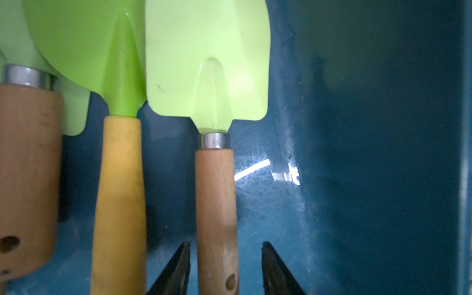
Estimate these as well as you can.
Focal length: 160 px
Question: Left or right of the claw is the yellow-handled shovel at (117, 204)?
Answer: left

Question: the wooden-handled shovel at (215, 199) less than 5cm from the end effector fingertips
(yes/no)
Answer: yes

